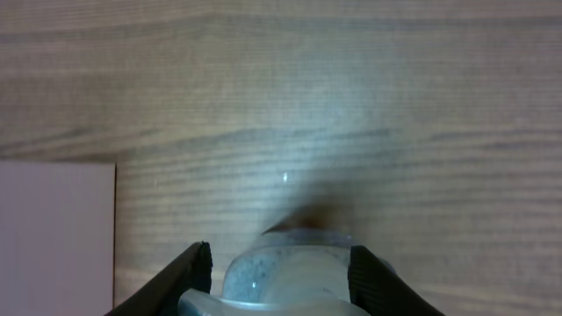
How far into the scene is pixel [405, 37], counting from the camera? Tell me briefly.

Somewhere near 22.3 centimeters.

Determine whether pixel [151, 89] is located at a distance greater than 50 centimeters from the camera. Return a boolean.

false

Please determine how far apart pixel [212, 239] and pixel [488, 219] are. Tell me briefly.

It comes to 21.4 centimeters.

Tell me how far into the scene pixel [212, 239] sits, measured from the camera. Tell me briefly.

That's 23.8 centimeters.

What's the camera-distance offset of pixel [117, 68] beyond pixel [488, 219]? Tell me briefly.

by 4.8 centimeters

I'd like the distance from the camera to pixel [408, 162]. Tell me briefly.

I'd estimate 21.9 centimeters.

